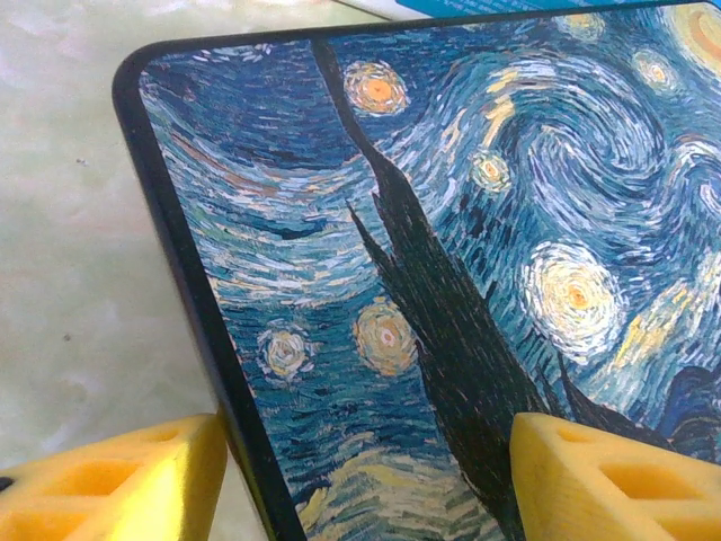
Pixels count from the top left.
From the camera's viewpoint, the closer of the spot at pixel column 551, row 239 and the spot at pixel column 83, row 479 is the spot at pixel column 83, row 479.
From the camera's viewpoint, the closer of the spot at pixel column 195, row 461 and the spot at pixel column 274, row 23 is the spot at pixel column 195, row 461.
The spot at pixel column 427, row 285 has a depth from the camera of 10 cm.
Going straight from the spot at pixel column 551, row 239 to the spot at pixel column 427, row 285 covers 4 cm.
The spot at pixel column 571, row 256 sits 12 cm from the camera.
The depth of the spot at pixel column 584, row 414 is 10 cm.
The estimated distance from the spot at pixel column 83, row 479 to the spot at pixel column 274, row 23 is 21 cm.
